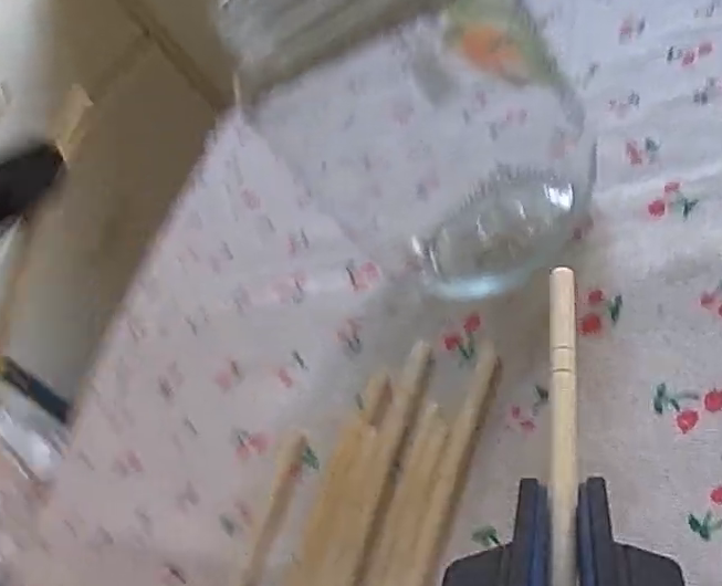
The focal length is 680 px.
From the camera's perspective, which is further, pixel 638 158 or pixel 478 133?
pixel 638 158

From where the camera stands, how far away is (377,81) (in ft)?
0.532

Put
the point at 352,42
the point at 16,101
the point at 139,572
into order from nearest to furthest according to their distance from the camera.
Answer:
the point at 352,42, the point at 139,572, the point at 16,101

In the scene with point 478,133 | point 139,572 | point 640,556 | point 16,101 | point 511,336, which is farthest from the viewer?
point 16,101

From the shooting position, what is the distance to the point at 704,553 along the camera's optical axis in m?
0.123

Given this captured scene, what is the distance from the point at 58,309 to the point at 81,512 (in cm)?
98.6

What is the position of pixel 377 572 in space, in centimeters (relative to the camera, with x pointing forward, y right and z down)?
(17.6, 0.2, 7.5)

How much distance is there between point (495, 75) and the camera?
16.9cm

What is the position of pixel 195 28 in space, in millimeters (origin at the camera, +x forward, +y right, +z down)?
(1328, -374, -541)

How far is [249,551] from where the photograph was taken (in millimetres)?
212

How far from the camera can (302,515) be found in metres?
0.208

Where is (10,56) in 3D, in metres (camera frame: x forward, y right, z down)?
(1.118, -0.695, -0.436)

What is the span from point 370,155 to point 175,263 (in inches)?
9.20

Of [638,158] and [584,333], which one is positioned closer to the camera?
[584,333]

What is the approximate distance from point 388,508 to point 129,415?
17.9 centimetres

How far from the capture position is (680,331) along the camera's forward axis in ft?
0.529

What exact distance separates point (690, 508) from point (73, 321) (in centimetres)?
123.7

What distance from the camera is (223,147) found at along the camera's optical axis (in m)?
0.455

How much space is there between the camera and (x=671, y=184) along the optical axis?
0.194 meters

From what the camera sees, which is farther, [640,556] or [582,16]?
[582,16]

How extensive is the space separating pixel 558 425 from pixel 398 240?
0.303ft

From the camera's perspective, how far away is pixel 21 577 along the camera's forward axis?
0.301 metres

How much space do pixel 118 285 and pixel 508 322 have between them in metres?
1.207
